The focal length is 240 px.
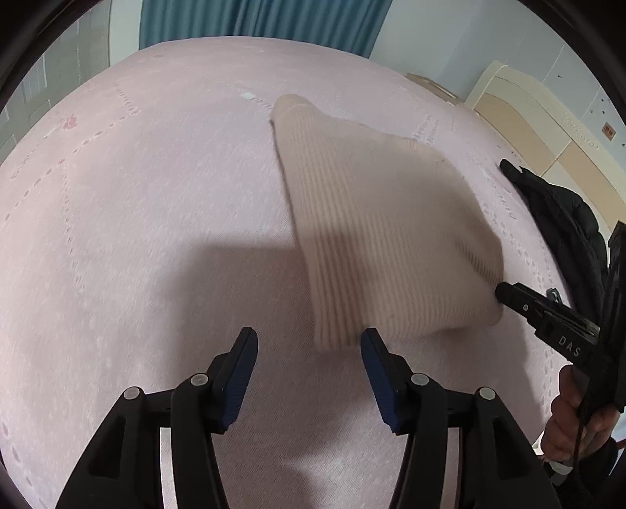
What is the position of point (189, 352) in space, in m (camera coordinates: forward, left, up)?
(0.126, 0.071, -0.048)

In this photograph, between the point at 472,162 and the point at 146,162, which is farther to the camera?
the point at 472,162

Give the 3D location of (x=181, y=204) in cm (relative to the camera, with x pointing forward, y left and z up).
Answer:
(17.9, 10.9, 5.8)

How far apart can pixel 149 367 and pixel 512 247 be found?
1.601 feet

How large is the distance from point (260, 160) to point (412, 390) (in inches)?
9.45

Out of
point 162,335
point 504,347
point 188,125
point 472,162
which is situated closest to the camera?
point 162,335

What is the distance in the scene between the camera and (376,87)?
53.6 cm

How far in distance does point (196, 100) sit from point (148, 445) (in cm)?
42.3

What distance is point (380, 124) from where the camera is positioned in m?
0.366

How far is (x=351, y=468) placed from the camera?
10.9cm

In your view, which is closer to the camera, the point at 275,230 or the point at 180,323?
the point at 180,323

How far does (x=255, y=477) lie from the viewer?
0.097 m

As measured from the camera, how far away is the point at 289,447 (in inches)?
4.37

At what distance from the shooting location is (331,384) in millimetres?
137

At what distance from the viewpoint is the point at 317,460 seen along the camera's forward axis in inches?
4.31

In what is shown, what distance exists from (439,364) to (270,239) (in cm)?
16.6

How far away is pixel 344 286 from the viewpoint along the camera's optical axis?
5.26 inches

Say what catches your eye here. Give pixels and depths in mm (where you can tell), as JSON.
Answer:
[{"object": "headboard", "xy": [539, 117]}, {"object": "black jacket", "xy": [563, 219]}, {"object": "beige ribbed knit garment", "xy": [375, 234], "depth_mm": 148}, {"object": "pink bedspread", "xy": [156, 195], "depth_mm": 177}]
